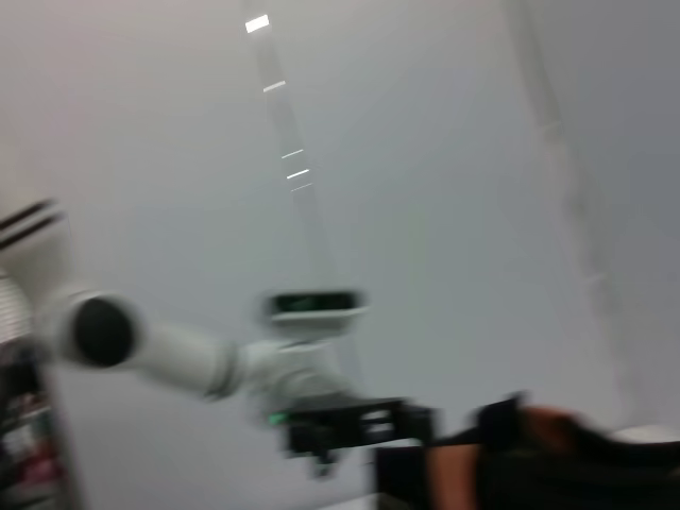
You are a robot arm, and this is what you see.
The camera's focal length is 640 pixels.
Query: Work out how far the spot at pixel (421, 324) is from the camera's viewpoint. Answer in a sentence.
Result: That's 72.2 cm.
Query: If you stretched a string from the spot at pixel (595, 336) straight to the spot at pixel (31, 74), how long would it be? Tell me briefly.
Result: Roughly 67.4 cm.
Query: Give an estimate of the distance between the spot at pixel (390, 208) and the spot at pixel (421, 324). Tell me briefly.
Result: Roughly 13.5 cm.
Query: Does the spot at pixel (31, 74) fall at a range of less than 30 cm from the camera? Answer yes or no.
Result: no
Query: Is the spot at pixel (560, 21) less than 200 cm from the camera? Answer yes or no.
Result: yes
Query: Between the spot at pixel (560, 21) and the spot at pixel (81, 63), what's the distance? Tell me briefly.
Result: approx 51.1 cm
